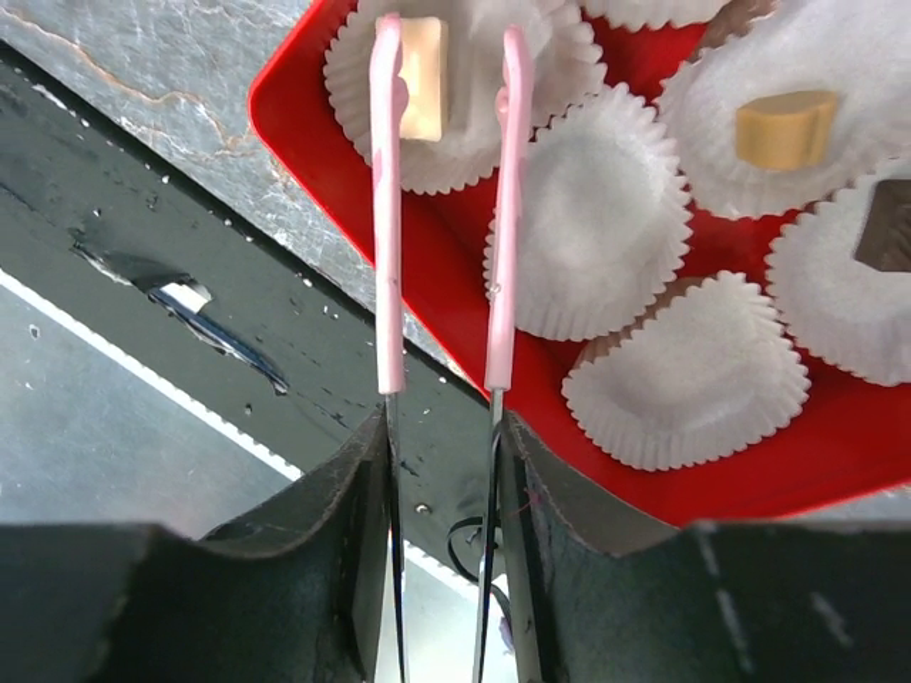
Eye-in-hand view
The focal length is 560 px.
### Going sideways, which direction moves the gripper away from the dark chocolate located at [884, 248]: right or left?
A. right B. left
B

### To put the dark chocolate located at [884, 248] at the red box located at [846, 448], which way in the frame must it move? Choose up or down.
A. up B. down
B

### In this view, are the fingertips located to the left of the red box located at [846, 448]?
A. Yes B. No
A

